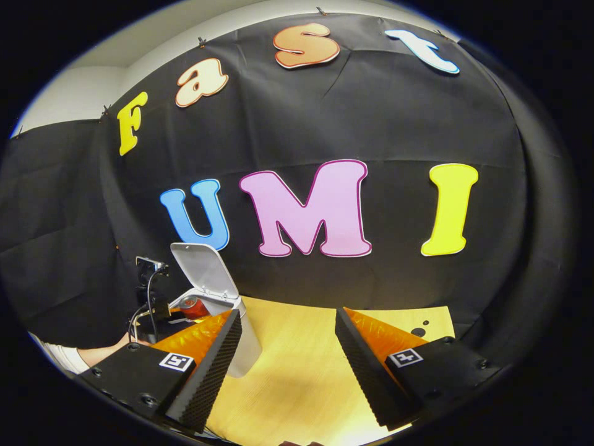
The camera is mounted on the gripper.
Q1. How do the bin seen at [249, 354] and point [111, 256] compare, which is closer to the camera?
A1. Looks like the bin seen at [249, 354].

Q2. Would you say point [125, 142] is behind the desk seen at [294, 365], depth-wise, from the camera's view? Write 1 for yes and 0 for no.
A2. 1

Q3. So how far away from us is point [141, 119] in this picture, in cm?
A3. It's 58.8 cm away.

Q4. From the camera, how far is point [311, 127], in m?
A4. Maybe 0.466 m.

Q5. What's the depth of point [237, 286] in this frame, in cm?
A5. I'd say 81.8 cm.

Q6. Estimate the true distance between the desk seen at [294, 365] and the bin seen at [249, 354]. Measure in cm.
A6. ~15.1 cm

